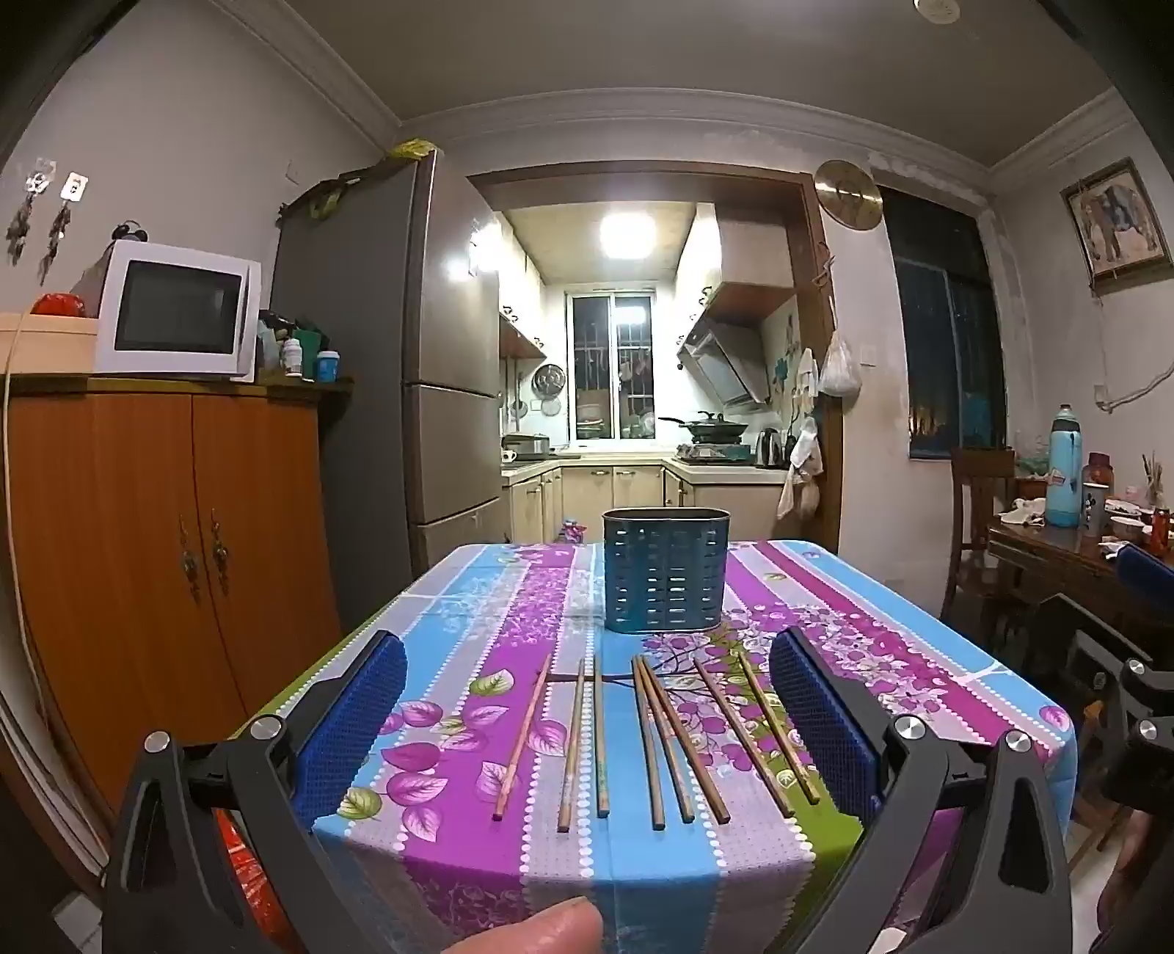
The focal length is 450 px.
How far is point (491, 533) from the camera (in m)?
1.458
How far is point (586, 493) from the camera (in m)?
3.431
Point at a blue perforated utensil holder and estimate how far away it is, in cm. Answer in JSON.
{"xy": [662, 555], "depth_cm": 50.6}
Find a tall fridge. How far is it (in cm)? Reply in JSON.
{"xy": [373, 249], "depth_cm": 100.1}
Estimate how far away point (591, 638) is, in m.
0.513
